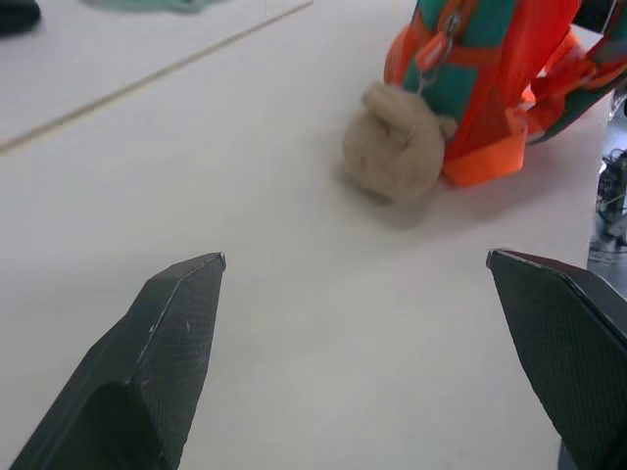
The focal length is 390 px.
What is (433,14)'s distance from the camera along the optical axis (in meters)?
0.23

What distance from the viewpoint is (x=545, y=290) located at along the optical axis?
0.255 feet

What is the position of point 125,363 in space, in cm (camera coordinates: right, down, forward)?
(-2.8, 1.9, 5.8)

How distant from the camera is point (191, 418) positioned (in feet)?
0.24

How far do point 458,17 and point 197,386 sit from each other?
0.788 ft

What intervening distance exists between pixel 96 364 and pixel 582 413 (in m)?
0.08

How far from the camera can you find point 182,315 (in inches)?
2.87

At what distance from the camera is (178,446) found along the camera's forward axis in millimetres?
68

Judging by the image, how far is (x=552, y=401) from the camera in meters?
0.07

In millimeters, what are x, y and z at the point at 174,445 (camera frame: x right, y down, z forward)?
(-24, 36, 67)

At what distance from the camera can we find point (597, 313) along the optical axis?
0.211 ft

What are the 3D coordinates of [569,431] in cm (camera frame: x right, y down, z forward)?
(4.7, 3.6, 7.0)

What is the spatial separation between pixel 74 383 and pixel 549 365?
8.5 centimetres

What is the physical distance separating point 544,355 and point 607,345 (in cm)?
1.8

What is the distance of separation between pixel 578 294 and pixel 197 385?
75 mm

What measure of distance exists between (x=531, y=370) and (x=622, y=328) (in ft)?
0.08

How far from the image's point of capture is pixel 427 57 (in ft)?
0.76

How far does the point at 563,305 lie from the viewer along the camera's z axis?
0.07m
